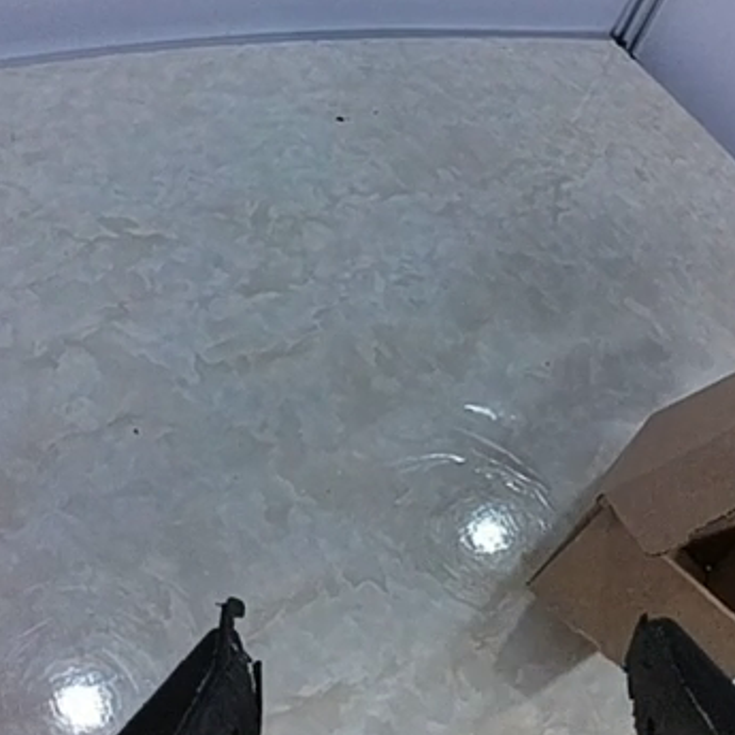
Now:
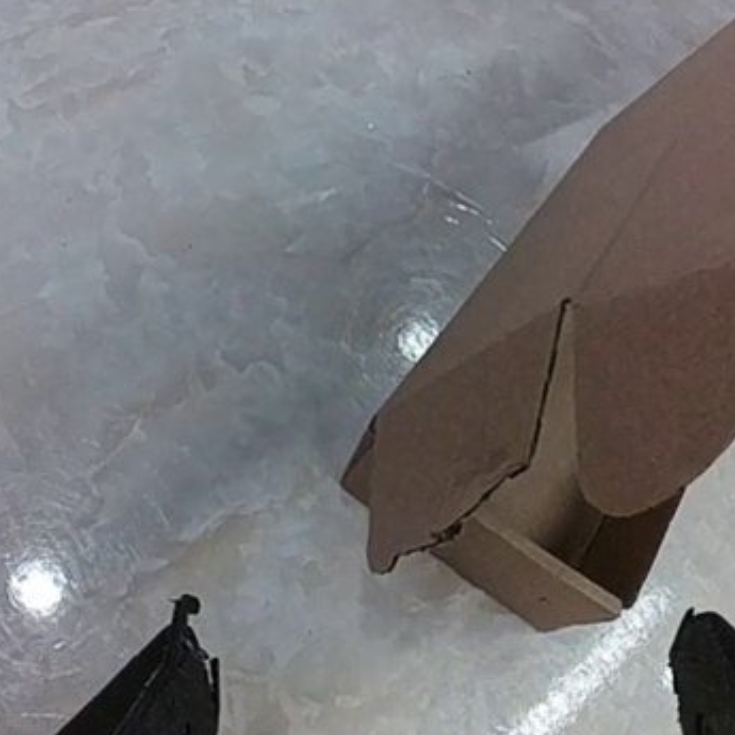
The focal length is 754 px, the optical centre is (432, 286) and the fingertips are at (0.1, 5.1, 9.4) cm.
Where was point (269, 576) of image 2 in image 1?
[357, 726]
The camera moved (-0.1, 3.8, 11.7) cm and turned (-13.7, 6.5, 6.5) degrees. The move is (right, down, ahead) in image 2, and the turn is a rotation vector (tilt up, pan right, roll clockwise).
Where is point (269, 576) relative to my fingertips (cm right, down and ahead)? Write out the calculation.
Match in image 1: (357, 726)
Lens distortion: too large to triangulate
Depth by eye: about 22.6 cm
Right of the camera: about -5.2 cm
Down from the camera: about 9.3 cm
From the fingertips = (right, down, depth) - fingertips = (-5.2, 9.3, 22.6) - (0.1, 5.1, 9.4) = (-5.3, 4.2, 13.2) cm
Between the fingers? no
